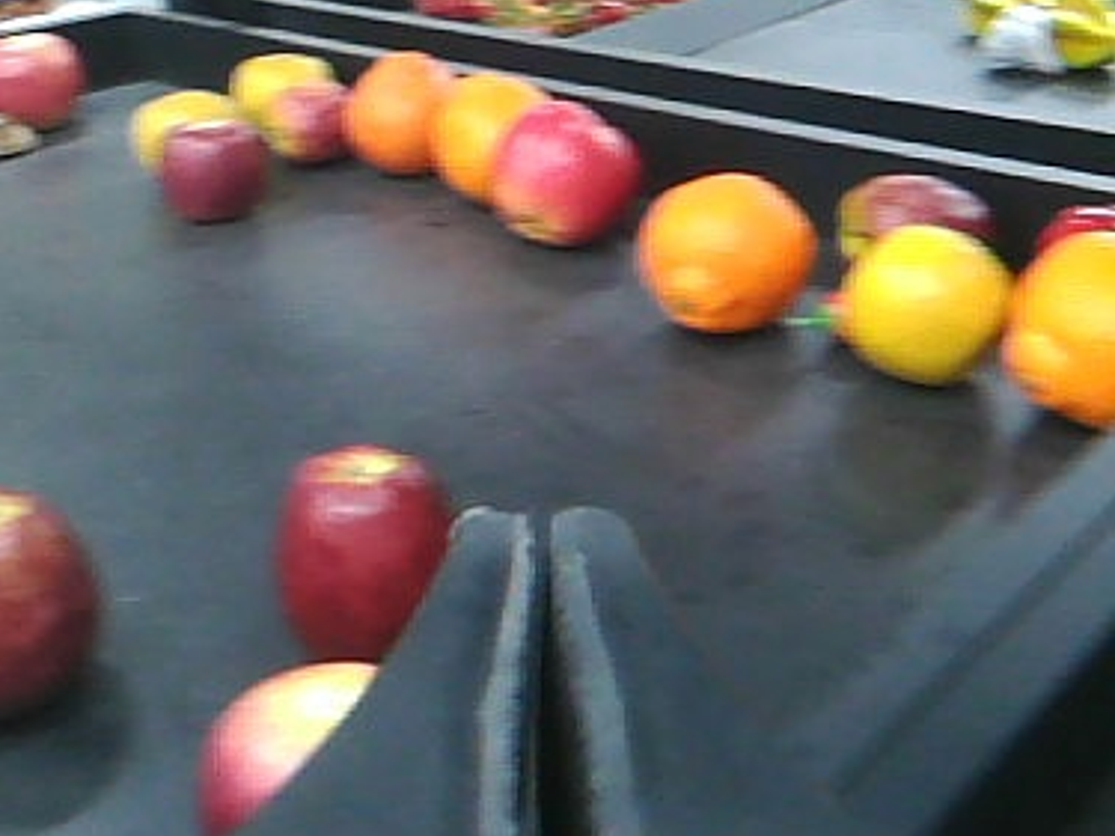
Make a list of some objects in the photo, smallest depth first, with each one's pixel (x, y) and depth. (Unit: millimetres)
red apple: [364, 531]; 539 mm
orange fruit: [923, 301]; 739 mm
orange fruit: [718, 251]; 813 mm
red apple: [884, 203]; 858 mm
red apple: [560, 177]; 957 mm
orange fruit: [471, 120]; 1052 mm
red apple: [212, 171]; 1052 mm
orange fruit: [393, 102]; 1123 mm
orange fruit: [153, 123]; 1133 mm
red apple: [307, 123]; 1171 mm

